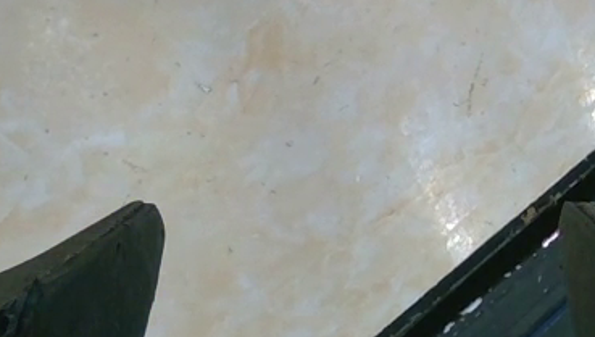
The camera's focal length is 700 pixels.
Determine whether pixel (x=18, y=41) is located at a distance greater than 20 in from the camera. nope
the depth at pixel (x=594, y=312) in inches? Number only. 4.9
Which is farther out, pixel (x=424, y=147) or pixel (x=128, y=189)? pixel (x=424, y=147)
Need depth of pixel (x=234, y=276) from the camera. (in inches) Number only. 12.2
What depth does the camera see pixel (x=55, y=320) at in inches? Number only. 4.1
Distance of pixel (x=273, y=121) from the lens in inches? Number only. 11.2
